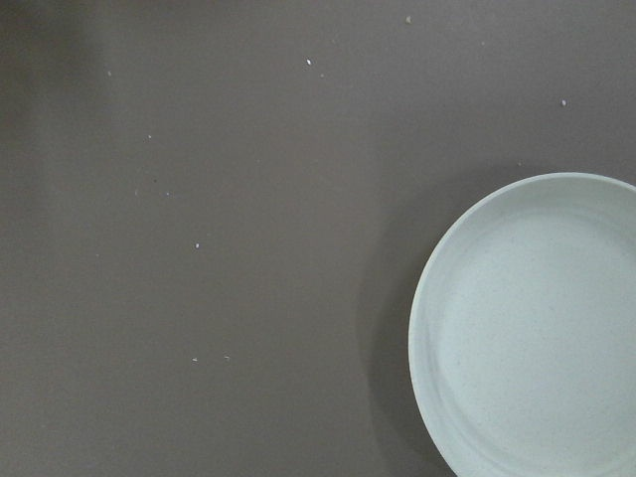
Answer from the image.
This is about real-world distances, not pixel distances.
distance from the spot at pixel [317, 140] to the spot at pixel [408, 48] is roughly 8.0 cm
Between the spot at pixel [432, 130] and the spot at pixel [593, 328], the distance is 15.2 cm.
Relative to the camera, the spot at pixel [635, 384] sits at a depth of 27.1 cm.
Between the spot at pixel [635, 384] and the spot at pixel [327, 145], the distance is 23.0 cm.
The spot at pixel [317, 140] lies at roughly 27.0 cm from the camera.
